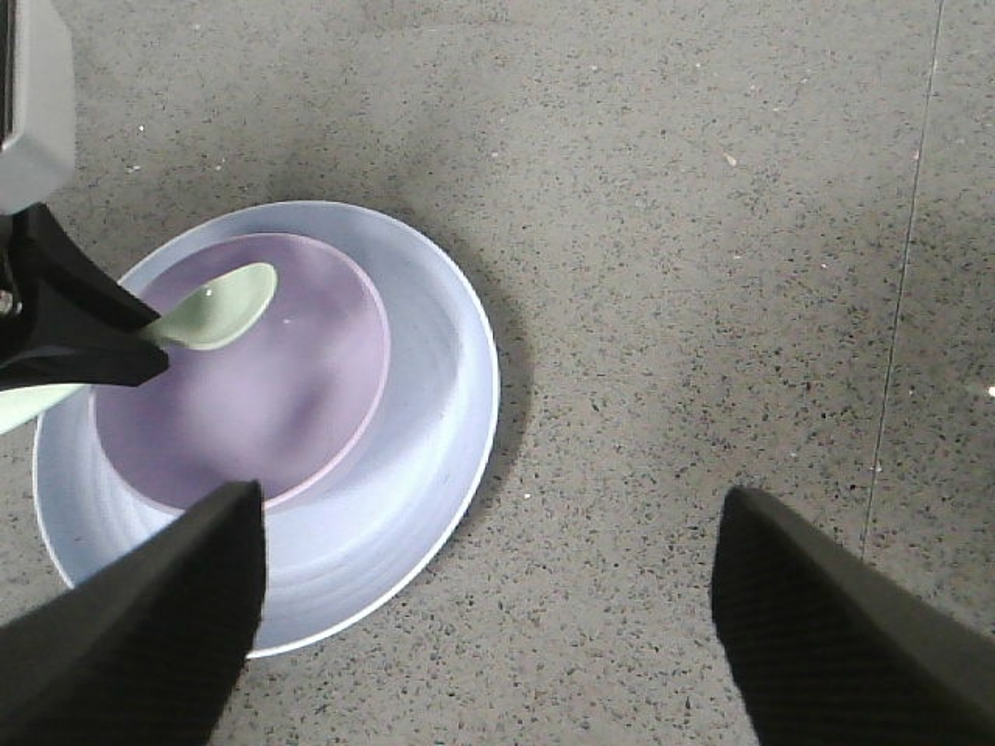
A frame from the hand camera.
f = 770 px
Q1. From the jaws, how far left or right is the spoon near (223,310)? Report lengths in millimeters.
A1. To line the gripper up with the spoon near (223,310), it needs to move 110 mm to the left.

Q2. you're the gripper. is the bowl near (274,407) less than 200 mm from your fingertips?
A2. no

Q3. From the wrist cam's point of view, where is the plate near (347,544) relative to the gripper's aim, horizontally and vertically? Report lengths in millimeters.
A3. Lining up the fingers on the plate near (347,544) means moving them 66 mm to the left and 135 mm down.

Q4. if the hand moves 100 mm straight ahead, does it still fall short of the spoon near (223,310)
A4. yes

Q5. Suppose you drive the end effector forward by 290 mm. Would you still come up short of the plate near (347,544)?
A5. no

